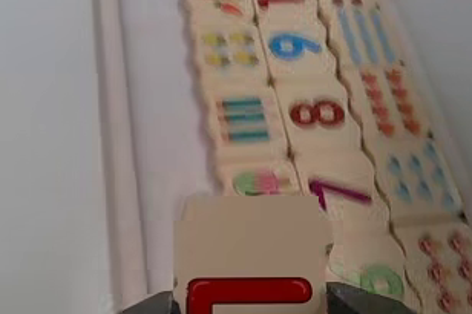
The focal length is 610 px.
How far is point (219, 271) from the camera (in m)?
0.101
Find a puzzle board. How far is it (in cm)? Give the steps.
Location: (262, 75)
Endpoints: (107, 175), (459, 153)
Apparent span = sqrt((459 - 107)**2 + (175 - 153)**2) = 353 px
Physical span ~ 13.3 cm
Distance = focal length * physical span / apparent span = 610 * 13.3 / 353 = 23.0 cm
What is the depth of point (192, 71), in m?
0.243
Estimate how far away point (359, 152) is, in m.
0.222
